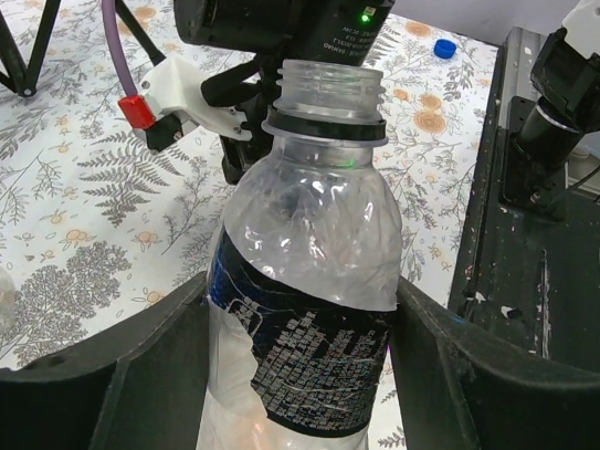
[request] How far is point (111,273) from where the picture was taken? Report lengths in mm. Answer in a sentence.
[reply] I'd estimate 358 mm.
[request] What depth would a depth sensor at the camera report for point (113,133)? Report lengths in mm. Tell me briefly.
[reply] About 452 mm from the camera.
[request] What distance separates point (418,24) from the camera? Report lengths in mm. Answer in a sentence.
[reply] Its depth is about 665 mm.
